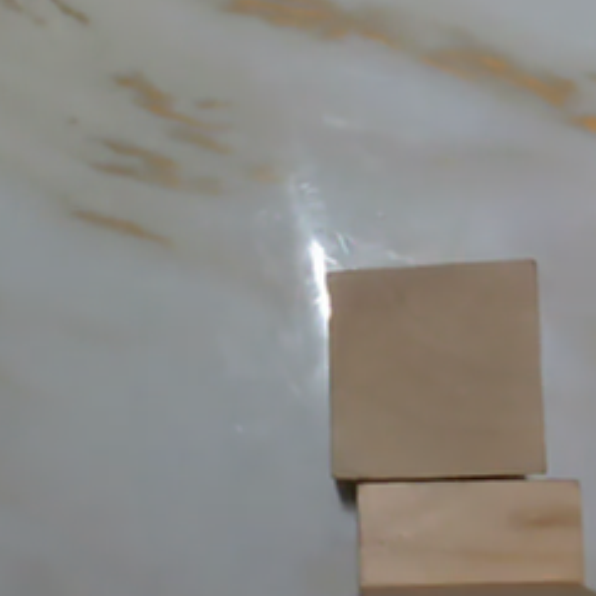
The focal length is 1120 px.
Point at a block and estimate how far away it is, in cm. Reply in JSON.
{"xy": [438, 409], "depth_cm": 25.0}
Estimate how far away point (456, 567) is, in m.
0.247
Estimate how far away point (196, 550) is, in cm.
30.1
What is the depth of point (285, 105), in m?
0.310
